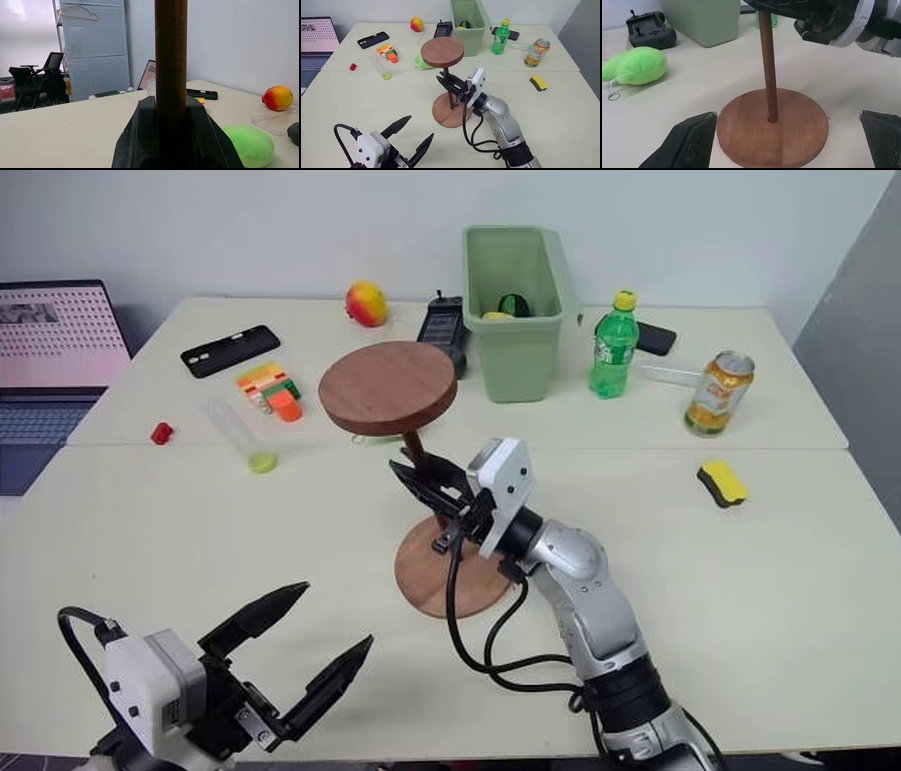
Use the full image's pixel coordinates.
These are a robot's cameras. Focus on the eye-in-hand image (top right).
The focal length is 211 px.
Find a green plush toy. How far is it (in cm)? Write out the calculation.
Pixel: (635, 66)
Opposite edges: (624, 52), (640, 85)
Apparent size = sqrt((640 - 624)**2 + (85 - 52)**2) = 37 px
True size ~ 5.8 cm
Depth = focal length * true size / apparent size = 211 * 5.8 / 37 = 33.1 cm
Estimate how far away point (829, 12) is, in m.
0.171
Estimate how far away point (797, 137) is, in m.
0.242
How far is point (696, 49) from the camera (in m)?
0.455
